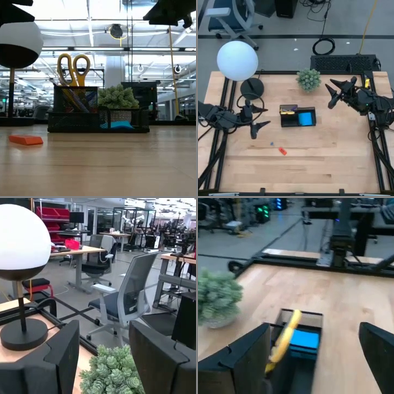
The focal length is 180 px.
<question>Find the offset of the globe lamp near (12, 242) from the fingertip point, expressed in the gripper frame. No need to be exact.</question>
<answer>Left by 18 centimeters, up by 3 centimeters and forward by 33 centimeters</answer>
